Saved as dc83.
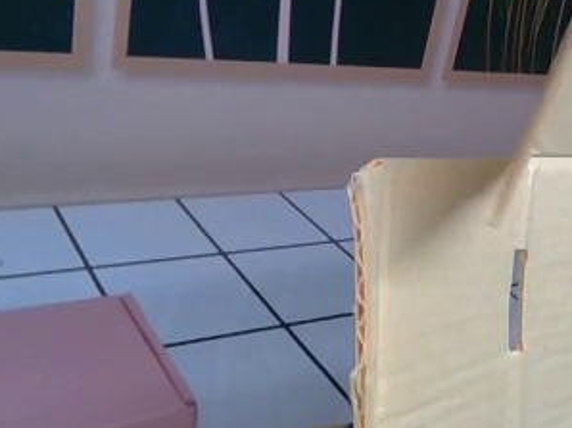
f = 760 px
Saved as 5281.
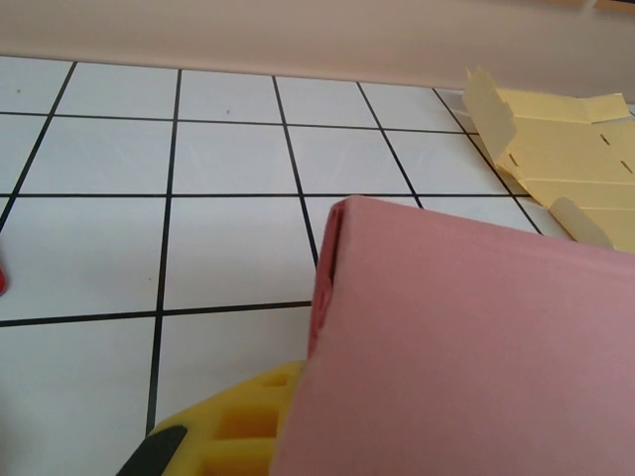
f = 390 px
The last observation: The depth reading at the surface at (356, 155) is 14 inches.
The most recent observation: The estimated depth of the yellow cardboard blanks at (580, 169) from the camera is 16 inches.
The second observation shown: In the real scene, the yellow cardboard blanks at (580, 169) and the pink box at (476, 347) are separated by 17 inches, point to point.
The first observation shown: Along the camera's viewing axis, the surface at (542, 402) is 6 inches out.
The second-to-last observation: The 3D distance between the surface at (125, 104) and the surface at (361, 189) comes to 22 inches.
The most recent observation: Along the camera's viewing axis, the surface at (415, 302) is 3 inches out.
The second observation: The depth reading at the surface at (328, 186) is 13 inches.
